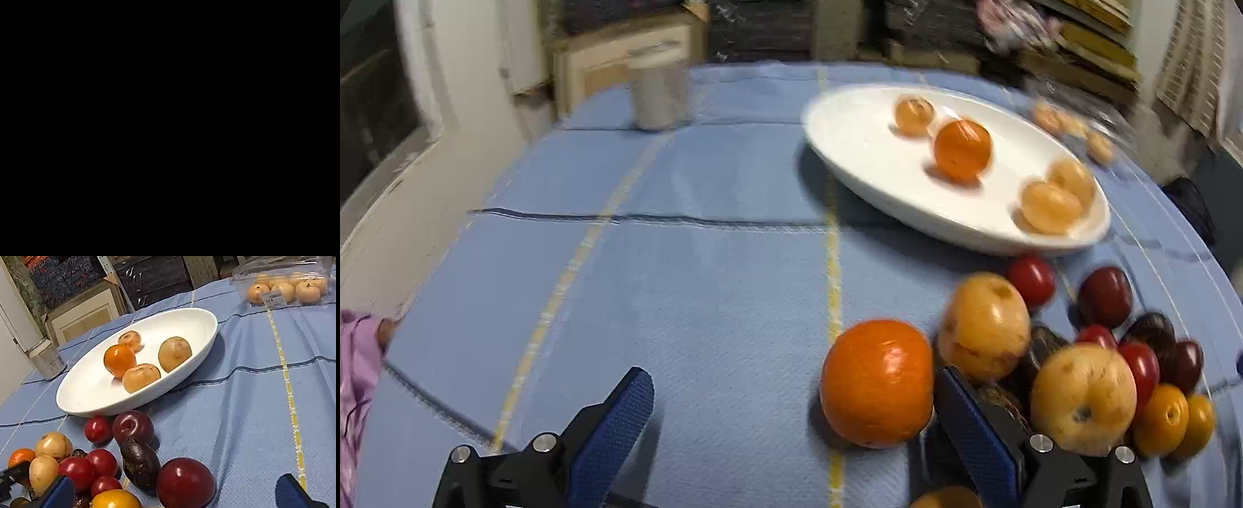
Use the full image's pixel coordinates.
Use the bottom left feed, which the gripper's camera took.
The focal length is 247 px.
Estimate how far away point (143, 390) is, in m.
0.244
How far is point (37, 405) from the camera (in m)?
0.451
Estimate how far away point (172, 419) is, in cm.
25.4
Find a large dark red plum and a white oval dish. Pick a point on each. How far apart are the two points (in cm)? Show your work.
Large dark red plum: pixel (186, 485), depth ≈ 15.2 cm
White oval dish: pixel (97, 393), depth ≈ 35.7 cm
Offset across the image ≈ 14.2 cm
Depth offset = 35.7 - 15.2 = 20.5 cm
Straight-line distance = √(offset across the image² + depth offset²) = √(14.2² + 20.5²) = 24.9 cm
